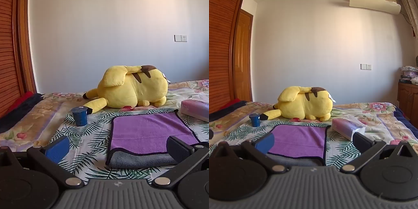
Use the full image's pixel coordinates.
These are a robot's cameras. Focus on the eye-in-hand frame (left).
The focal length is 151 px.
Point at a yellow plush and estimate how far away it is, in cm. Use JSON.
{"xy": [132, 89], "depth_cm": 77.7}
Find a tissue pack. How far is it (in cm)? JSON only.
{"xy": [199, 110], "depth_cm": 55.1}
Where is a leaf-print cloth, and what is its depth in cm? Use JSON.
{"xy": [85, 134], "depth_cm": 52.9}
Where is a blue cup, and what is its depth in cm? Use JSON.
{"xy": [80, 117], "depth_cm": 57.8}
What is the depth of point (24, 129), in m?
0.552
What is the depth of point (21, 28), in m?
0.779
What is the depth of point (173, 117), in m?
0.593
